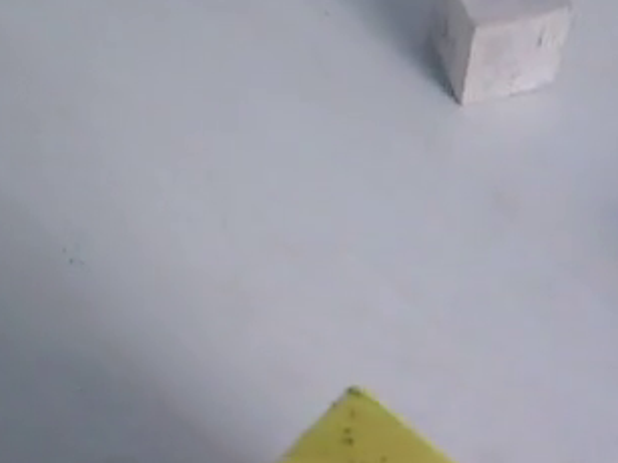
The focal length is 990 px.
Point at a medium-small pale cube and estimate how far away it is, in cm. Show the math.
Location: (504, 19)
Edge pixels: (434, 34), (569, 5)
Apparent span = √((569 − 434)² + (34 − 5)²) = 138 px
Physical span ≈ 5.3 cm
Distance from the camera = focal length × physical span ÷ apparent span = 990 × 5.3 ÷ 138 = 38.0 cm
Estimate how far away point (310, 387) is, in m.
0.32
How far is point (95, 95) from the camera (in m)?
0.38
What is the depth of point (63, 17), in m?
0.40
